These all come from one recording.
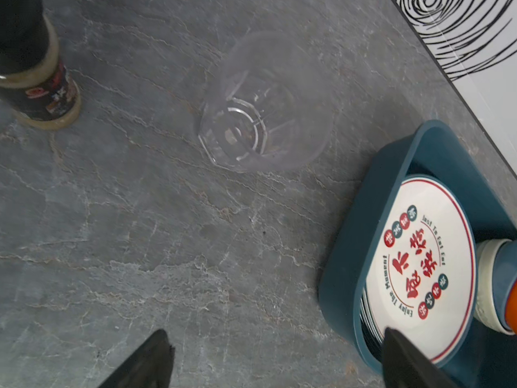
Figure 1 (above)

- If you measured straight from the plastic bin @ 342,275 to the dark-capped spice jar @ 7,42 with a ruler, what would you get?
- 247 mm
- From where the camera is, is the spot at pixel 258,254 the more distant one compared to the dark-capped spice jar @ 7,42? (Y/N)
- Y
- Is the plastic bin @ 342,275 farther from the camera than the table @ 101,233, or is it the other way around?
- the plastic bin
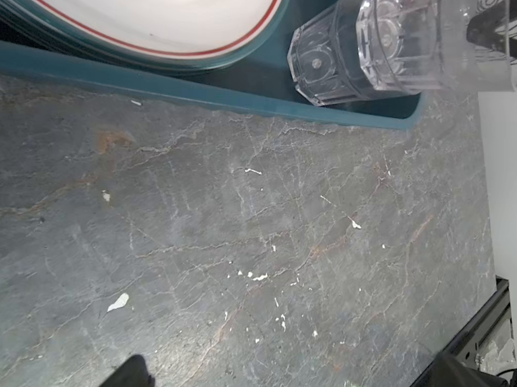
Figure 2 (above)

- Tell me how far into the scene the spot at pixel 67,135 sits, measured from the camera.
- 187 mm
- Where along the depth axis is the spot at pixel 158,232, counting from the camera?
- 215 mm
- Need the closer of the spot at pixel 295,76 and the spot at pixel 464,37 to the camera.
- the spot at pixel 464,37
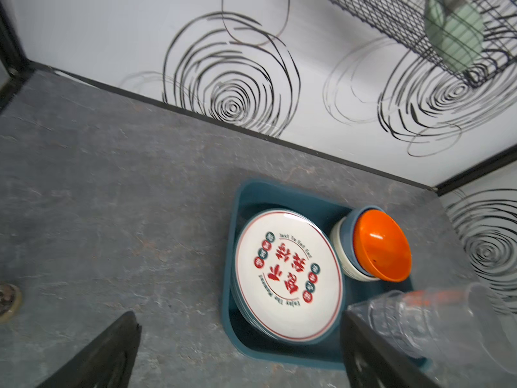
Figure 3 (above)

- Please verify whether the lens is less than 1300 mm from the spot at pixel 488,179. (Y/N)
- Y
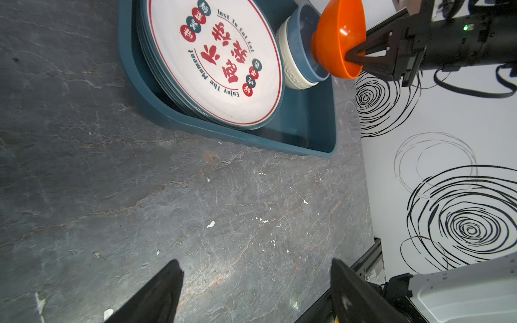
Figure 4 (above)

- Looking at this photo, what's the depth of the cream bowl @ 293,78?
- 313 mm
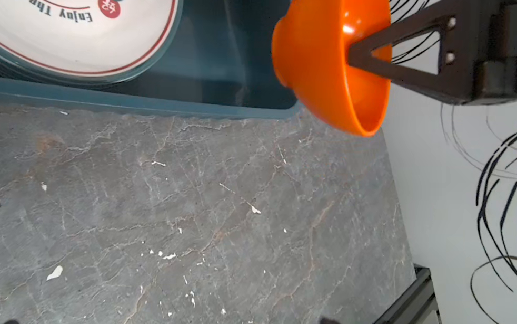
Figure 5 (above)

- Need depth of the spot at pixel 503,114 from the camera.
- 685 mm
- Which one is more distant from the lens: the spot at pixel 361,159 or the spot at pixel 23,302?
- the spot at pixel 361,159
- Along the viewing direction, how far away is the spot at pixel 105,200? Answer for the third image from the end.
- 326 mm
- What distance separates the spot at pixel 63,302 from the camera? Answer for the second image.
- 185 mm
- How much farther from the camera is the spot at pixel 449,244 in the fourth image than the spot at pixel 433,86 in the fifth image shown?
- 286 mm
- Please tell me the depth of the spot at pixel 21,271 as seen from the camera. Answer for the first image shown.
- 188 mm
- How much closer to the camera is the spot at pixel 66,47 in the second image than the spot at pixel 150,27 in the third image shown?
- 238 mm
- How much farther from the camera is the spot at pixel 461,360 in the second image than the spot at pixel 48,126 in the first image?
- 273 mm
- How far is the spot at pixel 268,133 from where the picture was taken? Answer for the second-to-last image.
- 325 mm
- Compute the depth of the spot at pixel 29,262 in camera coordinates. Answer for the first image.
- 190 mm
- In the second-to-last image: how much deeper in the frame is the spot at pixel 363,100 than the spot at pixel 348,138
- 134 mm
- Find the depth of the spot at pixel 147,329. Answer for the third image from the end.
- 275 mm
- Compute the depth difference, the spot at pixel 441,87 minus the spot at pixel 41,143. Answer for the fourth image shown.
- 425 mm
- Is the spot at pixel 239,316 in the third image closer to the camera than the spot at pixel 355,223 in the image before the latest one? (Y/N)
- Y
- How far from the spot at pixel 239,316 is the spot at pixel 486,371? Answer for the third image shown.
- 557 mm
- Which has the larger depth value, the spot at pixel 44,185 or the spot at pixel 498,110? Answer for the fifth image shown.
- the spot at pixel 498,110
